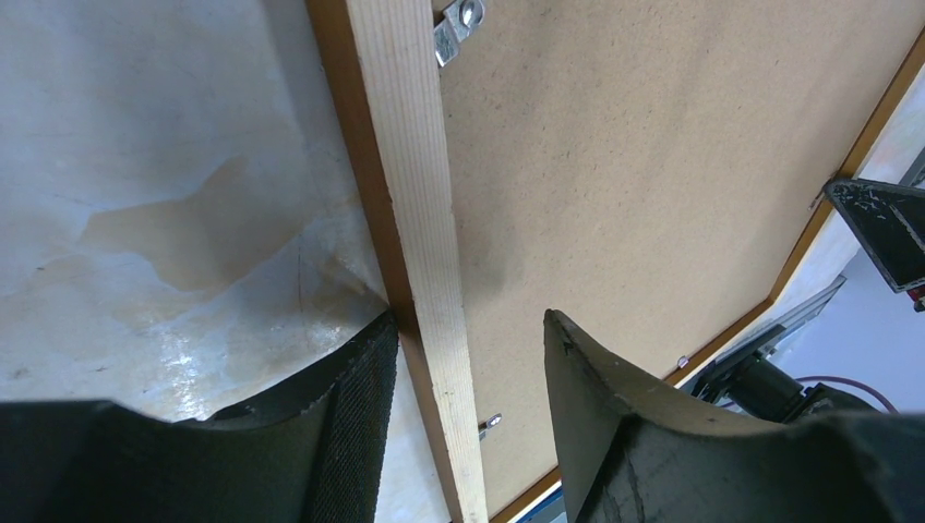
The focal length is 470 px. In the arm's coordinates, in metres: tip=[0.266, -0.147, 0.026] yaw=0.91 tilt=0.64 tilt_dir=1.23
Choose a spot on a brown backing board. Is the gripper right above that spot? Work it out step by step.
Brown backing board: pixel (657, 119)
Going straight down, the gripper lands at: (464, 316)
Error right in the image ≈ 0.087 m
Error up in the image ≈ 0.044 m
Image right, in the arm's axes = (cos(yaw), sin(yaw)) = (cos(0.91), sin(0.91)) = (0.614, 0.790)
Image up, in the arm's axes = (-sin(yaw), cos(yaw)) = (-0.790, 0.614)
Move = error right × image right + error up × image up = 0.087 × (0.614, 0.790) + 0.044 × (-0.790, 0.614) = (0.019, 0.096) m
Target = tip + move = (0.266, -0.147) + (0.019, 0.096) = (0.285, -0.051) m
Length of the move = √(0.019² + 0.096²) = 0.098 m
Lined up (within 0.02 m)? 0.098 ≥ 0.02, so no
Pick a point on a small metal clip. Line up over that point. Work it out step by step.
Small metal clip: pixel (454, 21)
Going straight down, the gripper lands at: (464, 316)
Error right in the image ≈ 0.002 m
Error up in the image ≈ 0.085 m
Image right, in the arm's axes = (cos(yaw), sin(yaw)) = (cos(0.91), sin(0.91)) = (0.614, 0.790)
Image up, in the arm's axes = (-sin(yaw), cos(yaw)) = (-0.790, 0.614)
Move = error right × image right + error up × image up = 0.002 × (0.614, 0.790) + 0.085 × (-0.790, 0.614) = (-0.066, 0.054) m
Target = tip + move = (0.266, -0.147) + (-0.066, 0.054) = (0.200, -0.093) m
Length of the move = √((-0.066)² + 0.054²) = 0.085 m
Lined up before moving (within 0.02 m)? 0.085 ≥ 0.02, so no
